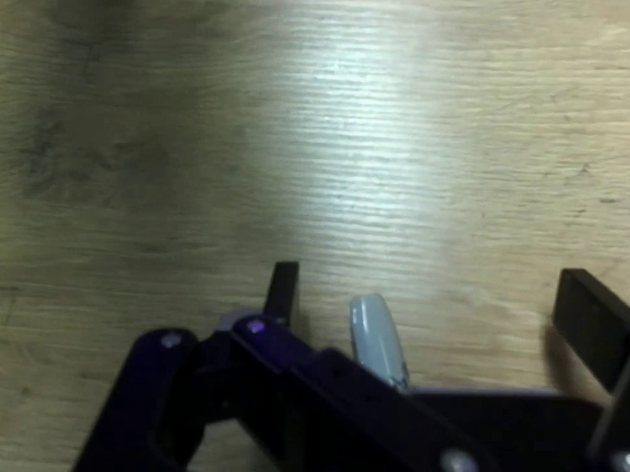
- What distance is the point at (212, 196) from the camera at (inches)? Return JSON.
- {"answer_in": 8.0}
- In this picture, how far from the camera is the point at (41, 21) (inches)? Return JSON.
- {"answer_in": 9.4}
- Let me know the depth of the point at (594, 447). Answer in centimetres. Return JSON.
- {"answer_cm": 7.3}
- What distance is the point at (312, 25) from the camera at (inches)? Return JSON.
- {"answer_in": 8.7}
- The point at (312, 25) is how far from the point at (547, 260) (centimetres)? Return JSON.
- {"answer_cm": 14.5}
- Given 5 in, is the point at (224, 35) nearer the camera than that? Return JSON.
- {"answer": false}
